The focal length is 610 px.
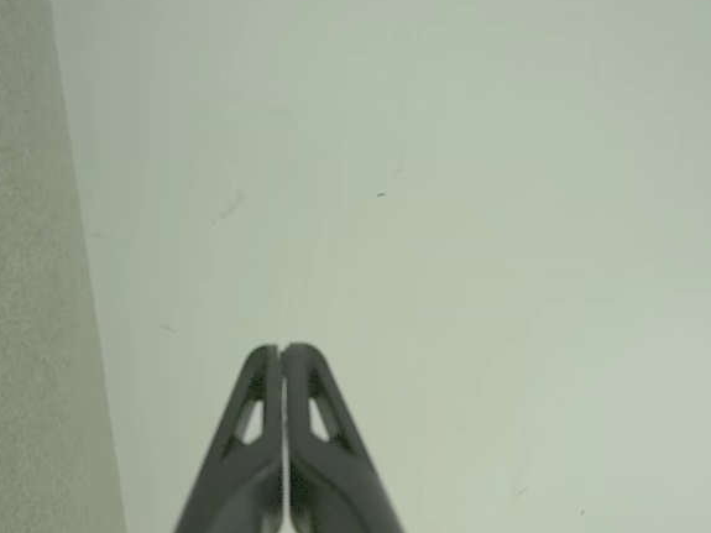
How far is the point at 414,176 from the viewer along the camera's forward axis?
59.3 centimetres

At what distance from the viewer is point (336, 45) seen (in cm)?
55.1

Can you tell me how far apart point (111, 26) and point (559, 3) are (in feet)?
1.303

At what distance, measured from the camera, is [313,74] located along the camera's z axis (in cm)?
55.4

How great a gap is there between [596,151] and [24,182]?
49.6cm

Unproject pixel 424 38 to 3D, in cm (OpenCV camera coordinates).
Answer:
(5.9, -20.1, 55.2)

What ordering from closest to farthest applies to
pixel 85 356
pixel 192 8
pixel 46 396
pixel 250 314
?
pixel 46 396
pixel 85 356
pixel 192 8
pixel 250 314

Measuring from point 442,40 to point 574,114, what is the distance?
13.5 cm

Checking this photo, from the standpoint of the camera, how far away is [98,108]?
57.6 centimetres

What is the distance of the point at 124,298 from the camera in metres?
0.666

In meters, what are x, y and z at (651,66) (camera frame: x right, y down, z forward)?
(0.248, -0.170, 0.554)

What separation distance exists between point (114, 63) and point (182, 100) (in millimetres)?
76

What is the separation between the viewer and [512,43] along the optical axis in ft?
1.812

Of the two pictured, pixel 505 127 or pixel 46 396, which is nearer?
pixel 46 396

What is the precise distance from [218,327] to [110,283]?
132 mm

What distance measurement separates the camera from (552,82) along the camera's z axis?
0.563 m

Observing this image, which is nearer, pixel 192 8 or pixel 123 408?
pixel 192 8

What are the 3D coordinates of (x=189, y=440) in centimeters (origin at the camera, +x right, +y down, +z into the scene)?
(-21.0, 22.2, 74.3)

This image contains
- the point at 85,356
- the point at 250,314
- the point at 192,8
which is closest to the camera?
the point at 85,356

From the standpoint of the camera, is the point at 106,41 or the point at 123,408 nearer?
the point at 106,41

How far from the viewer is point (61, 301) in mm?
302

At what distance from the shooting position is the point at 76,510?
335mm

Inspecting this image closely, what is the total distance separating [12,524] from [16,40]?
0.699 ft
